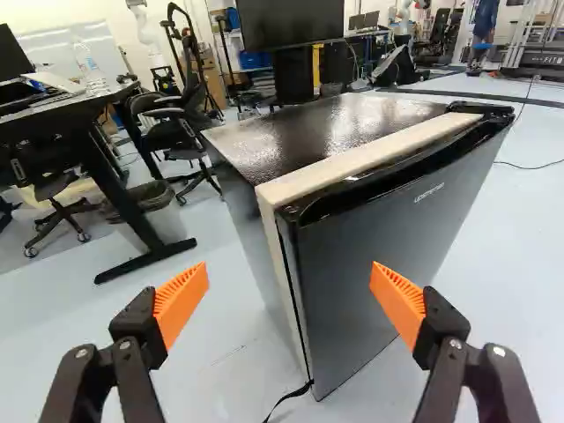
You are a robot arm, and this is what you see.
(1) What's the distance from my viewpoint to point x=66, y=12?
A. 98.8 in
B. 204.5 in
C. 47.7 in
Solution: A.
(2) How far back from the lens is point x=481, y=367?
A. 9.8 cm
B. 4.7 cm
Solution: A.
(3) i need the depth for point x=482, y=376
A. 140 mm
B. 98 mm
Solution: B.
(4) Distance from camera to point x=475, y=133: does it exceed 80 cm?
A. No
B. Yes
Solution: A.
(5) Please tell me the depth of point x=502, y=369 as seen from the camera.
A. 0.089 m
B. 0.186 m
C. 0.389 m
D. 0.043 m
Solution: A.
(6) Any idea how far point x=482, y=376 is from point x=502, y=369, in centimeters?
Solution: 1.3 cm
